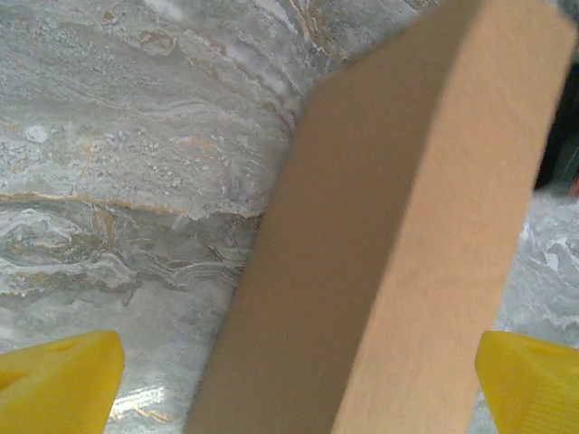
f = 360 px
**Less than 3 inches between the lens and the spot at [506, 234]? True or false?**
False

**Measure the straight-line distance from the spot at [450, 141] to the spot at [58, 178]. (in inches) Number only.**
8.5

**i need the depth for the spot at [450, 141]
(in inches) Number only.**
5.1

